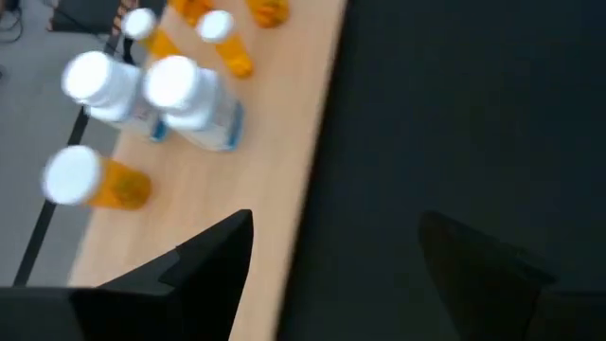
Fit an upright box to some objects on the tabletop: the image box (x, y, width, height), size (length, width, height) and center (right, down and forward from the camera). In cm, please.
- white pill bottle: [143, 56, 100, 96], [4.6, 4.5, 8.4], [-7.9, -4.5, 24.6] cm
- orange pill bottle: [42, 145, 110, 65], [4.3, 4.2, 6.7], [-16.6, 1.1, 25.8] cm
- orange pill bottle: [196, 10, 57, 68], [2.8, 2.8, 6.1], [-6.3, -10.7, 27.2] cm

